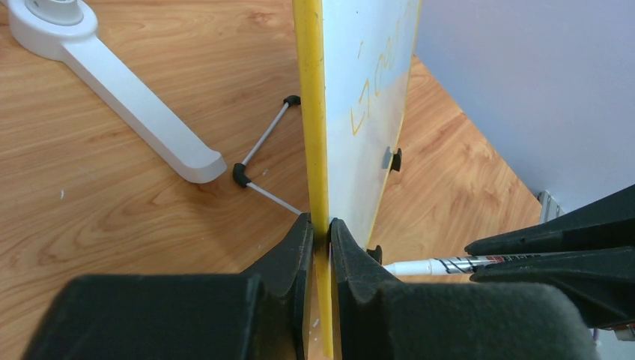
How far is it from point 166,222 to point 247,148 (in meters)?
0.112

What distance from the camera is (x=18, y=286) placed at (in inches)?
7.50

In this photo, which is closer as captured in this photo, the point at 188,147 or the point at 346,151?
the point at 346,151

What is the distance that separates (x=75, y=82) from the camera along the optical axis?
26.7 centimetres

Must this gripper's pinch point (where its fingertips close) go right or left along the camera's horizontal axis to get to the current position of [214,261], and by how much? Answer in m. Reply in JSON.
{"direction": "left", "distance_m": 0.087}

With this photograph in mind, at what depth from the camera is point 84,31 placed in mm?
265

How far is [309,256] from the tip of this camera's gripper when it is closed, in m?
0.048

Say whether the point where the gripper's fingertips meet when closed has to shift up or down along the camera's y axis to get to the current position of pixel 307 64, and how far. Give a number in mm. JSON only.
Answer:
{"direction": "up", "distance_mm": 53}

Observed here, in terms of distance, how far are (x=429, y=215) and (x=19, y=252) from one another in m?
0.415

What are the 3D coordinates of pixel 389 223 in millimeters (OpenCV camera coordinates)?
(80, 49, 392)

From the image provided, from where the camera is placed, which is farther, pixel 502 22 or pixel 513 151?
pixel 513 151

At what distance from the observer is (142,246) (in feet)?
0.774

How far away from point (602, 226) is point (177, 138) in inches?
11.51

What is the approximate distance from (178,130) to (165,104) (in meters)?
0.028

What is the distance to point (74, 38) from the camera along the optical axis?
0.260 metres

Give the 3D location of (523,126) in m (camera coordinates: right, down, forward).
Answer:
(0.432, -0.123, 0.692)

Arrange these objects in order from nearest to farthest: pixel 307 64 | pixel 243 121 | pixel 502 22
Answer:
1. pixel 307 64
2. pixel 243 121
3. pixel 502 22

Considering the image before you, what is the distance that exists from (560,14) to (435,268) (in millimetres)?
652

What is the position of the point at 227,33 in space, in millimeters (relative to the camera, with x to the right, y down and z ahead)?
(-120, -187, 401)

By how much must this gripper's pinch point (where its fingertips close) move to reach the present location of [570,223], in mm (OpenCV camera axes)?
(130, 3, 18)

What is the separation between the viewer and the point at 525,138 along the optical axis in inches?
27.56

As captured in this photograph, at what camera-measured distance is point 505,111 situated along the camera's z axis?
70.0 centimetres

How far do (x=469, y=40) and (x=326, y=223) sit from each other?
2.333 ft

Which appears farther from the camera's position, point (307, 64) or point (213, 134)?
point (213, 134)

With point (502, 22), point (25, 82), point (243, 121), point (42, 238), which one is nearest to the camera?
point (42, 238)

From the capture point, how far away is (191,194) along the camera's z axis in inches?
10.85

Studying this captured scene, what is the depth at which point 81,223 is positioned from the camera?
222 millimetres
